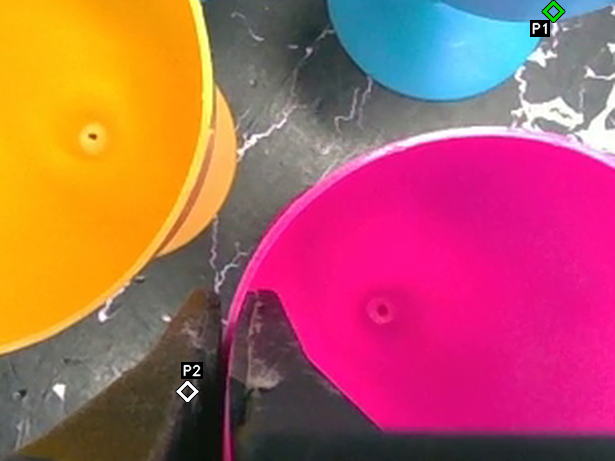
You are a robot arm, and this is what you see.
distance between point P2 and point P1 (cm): 10.9
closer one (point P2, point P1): point P2
